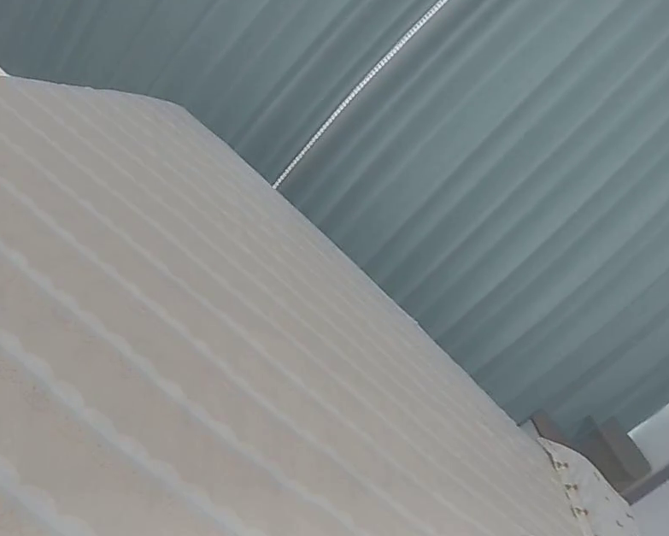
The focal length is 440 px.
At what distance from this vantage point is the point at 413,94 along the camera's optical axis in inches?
55.83

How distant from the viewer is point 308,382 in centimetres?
52.2

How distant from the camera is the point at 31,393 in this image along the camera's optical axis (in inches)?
9.52

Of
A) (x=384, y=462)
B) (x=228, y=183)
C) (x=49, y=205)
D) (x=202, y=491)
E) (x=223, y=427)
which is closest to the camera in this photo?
(x=202, y=491)

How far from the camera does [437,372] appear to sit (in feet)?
3.328

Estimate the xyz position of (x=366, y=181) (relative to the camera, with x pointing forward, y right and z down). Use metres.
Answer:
(1.504, 0.105, -0.289)

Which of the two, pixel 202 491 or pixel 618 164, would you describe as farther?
pixel 618 164

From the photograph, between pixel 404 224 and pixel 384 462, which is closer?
pixel 384 462

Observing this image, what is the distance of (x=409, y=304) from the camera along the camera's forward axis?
1586 millimetres

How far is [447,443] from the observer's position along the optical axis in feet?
2.366

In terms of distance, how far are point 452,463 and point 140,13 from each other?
66.38 inches

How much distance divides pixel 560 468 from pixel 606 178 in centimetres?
96.6

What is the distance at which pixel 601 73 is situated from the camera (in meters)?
1.324

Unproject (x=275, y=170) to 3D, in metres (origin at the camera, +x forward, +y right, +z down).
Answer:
(1.525, -0.197, -0.335)

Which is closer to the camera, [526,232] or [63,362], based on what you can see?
[63,362]

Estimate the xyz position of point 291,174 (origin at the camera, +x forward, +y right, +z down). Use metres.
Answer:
(1.522, -0.142, -0.318)

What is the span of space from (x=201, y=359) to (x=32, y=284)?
0.167 meters

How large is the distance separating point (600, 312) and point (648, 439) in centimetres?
57.9

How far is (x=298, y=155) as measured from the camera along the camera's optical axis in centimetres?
150.3

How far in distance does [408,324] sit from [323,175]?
0.615 metres

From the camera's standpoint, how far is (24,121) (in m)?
0.515

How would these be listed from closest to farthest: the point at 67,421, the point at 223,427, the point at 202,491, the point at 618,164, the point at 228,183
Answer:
the point at 67,421
the point at 202,491
the point at 223,427
the point at 228,183
the point at 618,164

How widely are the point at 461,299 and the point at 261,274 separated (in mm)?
1051
